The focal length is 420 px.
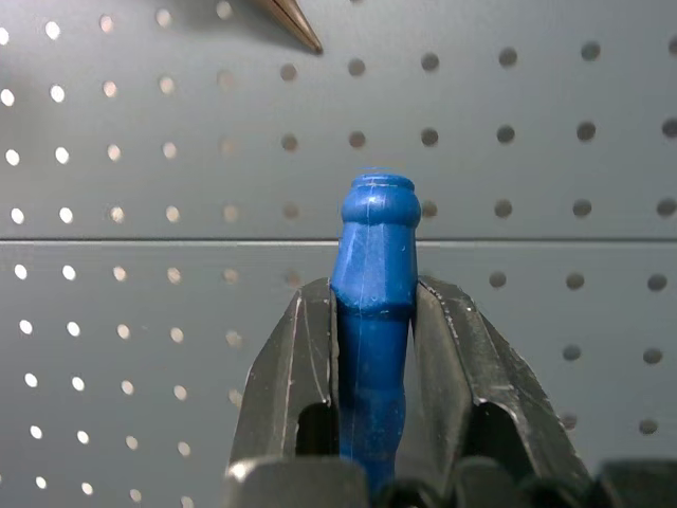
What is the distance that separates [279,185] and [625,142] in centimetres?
11.1

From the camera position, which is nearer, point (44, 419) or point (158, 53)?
point (158, 53)

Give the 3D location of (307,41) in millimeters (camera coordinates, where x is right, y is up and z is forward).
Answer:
(-10, 72, 139)

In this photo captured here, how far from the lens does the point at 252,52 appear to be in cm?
14.4

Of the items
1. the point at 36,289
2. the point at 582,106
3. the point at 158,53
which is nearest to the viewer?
the point at 582,106

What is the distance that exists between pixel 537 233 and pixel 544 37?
60 mm

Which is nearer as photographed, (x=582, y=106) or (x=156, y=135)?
(x=582, y=106)

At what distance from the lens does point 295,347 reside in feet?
0.232

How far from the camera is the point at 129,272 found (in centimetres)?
16.3

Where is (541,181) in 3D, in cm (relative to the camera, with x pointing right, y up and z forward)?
(6.4, 2.4, 13.2)

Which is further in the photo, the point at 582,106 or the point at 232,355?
the point at 232,355

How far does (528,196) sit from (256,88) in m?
0.099

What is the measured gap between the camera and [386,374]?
0.291ft

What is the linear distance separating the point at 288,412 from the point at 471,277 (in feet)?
0.313

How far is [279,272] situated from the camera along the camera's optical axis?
0.495 ft

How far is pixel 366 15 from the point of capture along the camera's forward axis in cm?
13.6

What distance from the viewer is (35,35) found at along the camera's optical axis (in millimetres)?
159

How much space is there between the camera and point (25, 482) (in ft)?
0.606

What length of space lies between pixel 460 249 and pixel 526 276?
2.3 cm

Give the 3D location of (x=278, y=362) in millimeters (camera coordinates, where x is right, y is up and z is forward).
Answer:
(-10, -18, 69)

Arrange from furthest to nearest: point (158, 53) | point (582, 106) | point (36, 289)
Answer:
point (36, 289)
point (158, 53)
point (582, 106)

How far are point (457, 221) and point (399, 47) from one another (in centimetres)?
6.0

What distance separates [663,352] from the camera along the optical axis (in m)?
0.130
